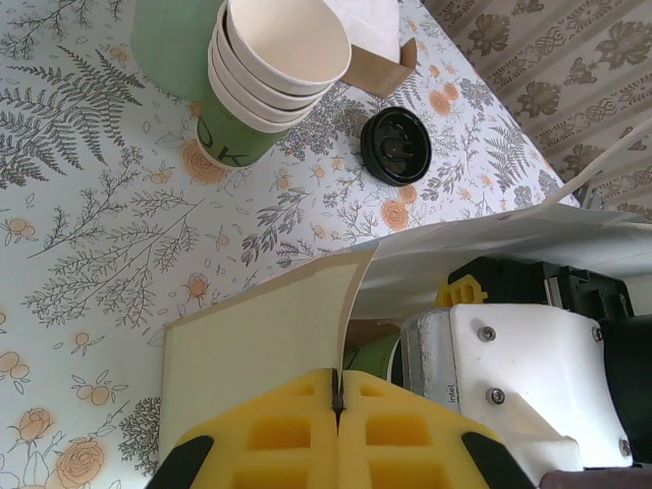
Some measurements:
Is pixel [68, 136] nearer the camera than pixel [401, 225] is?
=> yep
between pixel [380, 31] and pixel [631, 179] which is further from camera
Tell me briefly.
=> Pixel [631, 179] lies farther out.
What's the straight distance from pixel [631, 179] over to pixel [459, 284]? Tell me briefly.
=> About 65.6 centimeters, straight-line.
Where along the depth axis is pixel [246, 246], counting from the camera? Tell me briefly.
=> Estimated at 36.8 centimeters.
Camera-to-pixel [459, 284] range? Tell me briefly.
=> 22.4 centimeters.
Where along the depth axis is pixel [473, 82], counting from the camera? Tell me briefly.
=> It's about 63.6 centimeters away.
